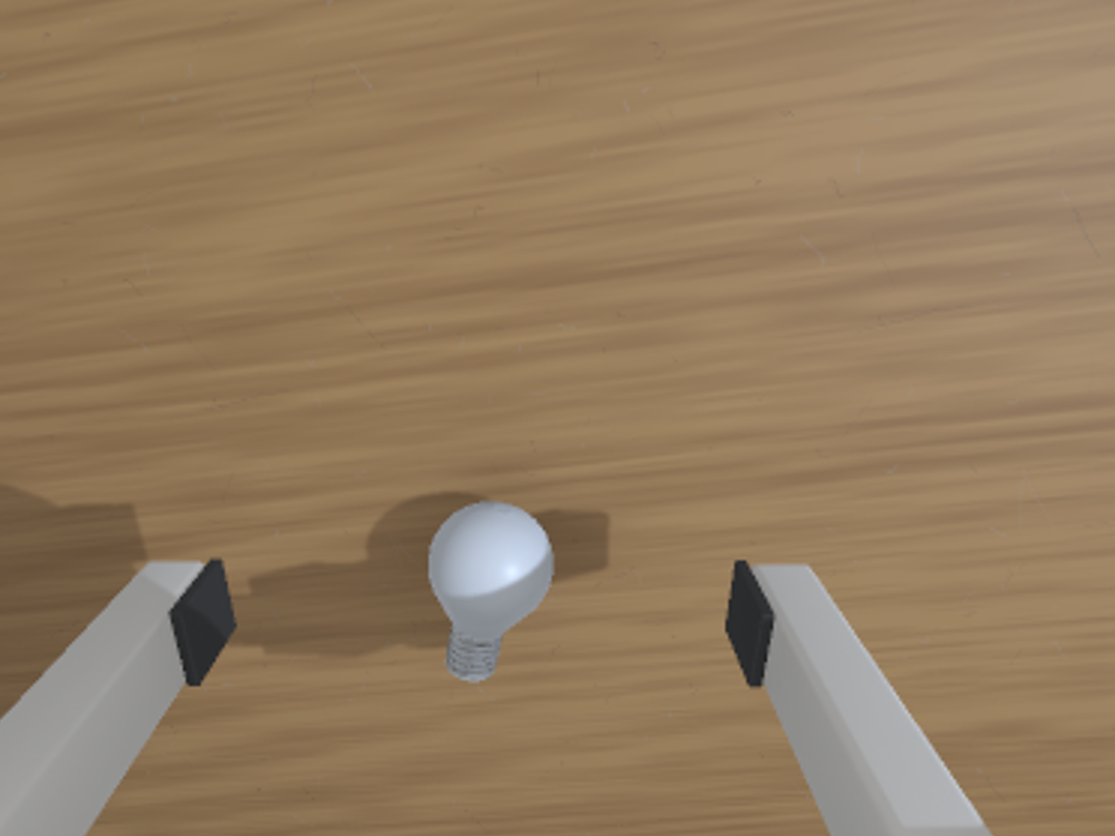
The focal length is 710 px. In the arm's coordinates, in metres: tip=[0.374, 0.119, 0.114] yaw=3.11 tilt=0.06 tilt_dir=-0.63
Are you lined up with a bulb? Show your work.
Bulb: at (487, 579)
Where the gripper would land: (488, 556)
Error right in the image ≈ 0.000 m
Error up in the image ≈ -0.005 m
Image right, in the arm's axes = (cos(yaw), sin(yaw)) = (cos(3.11), sin(3.11)) = (-1.000, 0.032)
Image up, in the arm's axes = (-sin(yaw), cos(yaw)) = (-0.032, -1.000)
Move = error right × image right + error up × image up = 0.000 × (-1.000, 0.032) + (-0.005) × (-0.032, -1.000) = (0.000, 0.005) m
New position = tip + move = (0.374, 0.119) + (0.000, 0.005) = (0.374, 0.124) m
Length of the move = √(0.000² + 0.005²) = 0.005 m
Lined up (within 0.02 m)? 0.005 < 0.02, so yes
